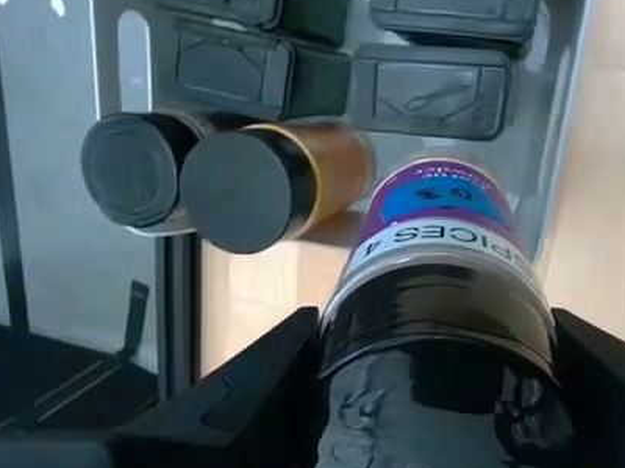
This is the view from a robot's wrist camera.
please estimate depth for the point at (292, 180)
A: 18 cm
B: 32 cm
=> A
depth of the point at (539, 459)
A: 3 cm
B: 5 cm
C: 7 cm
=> C
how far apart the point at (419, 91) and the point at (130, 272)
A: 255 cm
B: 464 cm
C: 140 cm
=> C
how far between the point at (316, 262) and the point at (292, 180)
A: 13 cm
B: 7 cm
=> A
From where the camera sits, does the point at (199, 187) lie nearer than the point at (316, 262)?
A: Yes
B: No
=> A
